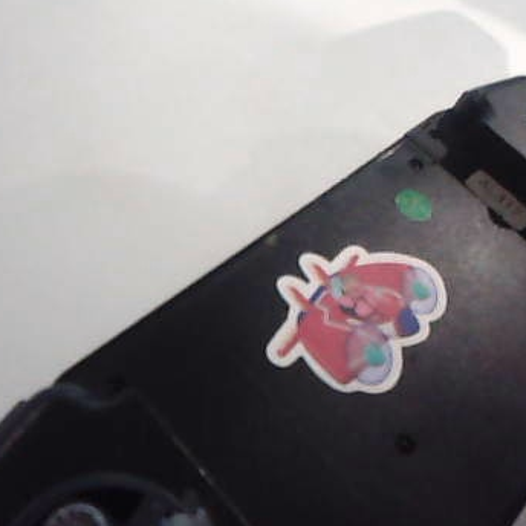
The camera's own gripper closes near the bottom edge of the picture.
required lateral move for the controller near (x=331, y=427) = right
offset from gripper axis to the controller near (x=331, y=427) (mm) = right: 28; down: 22
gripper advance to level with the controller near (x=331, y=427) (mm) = 40
